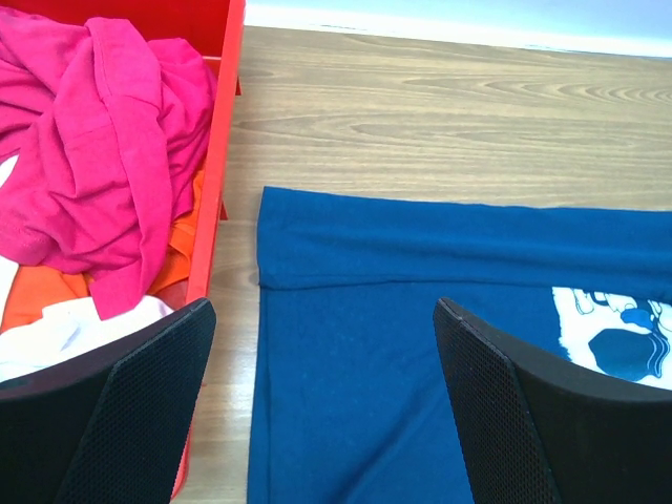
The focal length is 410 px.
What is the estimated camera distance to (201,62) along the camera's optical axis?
15.45 inches

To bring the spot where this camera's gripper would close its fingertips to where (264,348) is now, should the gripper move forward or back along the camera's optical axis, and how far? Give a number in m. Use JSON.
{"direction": "forward", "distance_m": 0.193}

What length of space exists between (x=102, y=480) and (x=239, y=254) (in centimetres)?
29.7

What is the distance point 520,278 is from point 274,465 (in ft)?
0.89

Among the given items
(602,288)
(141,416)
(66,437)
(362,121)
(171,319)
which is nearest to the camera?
(66,437)

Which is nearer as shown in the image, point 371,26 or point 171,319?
point 171,319

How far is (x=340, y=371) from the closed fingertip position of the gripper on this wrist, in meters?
0.21

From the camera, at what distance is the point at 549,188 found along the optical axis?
17.03 inches

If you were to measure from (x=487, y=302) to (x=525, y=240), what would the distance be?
7.7 cm

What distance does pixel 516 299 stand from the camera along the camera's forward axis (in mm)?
379

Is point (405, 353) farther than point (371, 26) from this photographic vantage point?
No

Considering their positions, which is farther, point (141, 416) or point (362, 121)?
point (362, 121)

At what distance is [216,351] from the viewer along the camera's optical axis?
338 mm

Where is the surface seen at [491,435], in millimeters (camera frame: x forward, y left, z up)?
(95, -36, -41)

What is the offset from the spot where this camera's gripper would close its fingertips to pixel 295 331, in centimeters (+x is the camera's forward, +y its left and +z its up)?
(20.0, 3.0, -4.4)

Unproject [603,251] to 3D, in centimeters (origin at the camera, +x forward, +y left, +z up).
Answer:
(40.1, -26.1, 0.5)

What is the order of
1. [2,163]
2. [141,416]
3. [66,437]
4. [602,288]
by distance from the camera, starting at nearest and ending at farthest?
[66,437]
[141,416]
[2,163]
[602,288]

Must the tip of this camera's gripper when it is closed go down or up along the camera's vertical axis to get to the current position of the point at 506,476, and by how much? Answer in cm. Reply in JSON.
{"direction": "down", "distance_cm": 2.8}

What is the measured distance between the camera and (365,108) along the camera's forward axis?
448 millimetres

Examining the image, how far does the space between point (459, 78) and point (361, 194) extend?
0.20m

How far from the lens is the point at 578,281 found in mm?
390

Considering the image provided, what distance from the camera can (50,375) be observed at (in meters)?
0.08

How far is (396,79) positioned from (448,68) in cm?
6.8

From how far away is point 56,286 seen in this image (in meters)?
0.31

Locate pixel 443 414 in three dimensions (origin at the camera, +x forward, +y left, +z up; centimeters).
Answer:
(33.7, -8.6, -12.9)

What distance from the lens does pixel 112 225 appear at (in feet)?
1.03

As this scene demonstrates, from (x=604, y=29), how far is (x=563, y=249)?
1.084 feet
